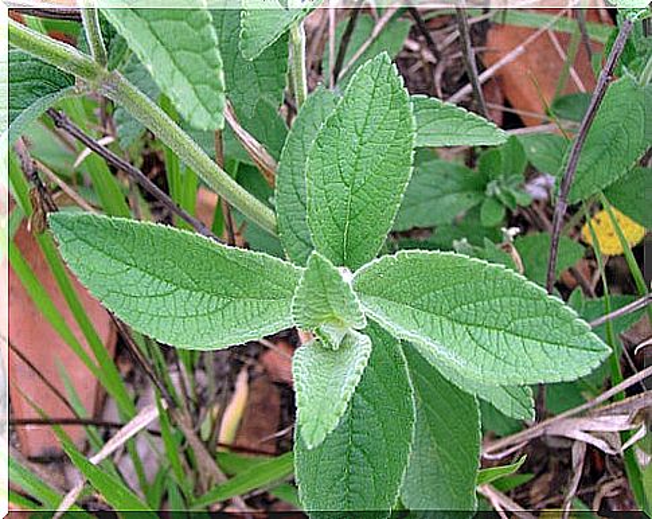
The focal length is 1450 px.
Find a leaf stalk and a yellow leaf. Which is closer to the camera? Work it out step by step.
Leaf stalk: at (144, 116), depth ≈ 43.5 cm
Yellow leaf: at (610, 234), depth ≈ 62.1 cm
Compare the depths: 43.5 < 62.1
Answer: leaf stalk
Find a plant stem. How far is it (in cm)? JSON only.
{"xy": [578, 145], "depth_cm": 50.3}
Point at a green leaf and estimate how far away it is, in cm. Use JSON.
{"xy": [477, 319], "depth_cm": 40.7}
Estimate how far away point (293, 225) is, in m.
0.475
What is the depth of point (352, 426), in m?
0.450
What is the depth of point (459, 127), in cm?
48.0
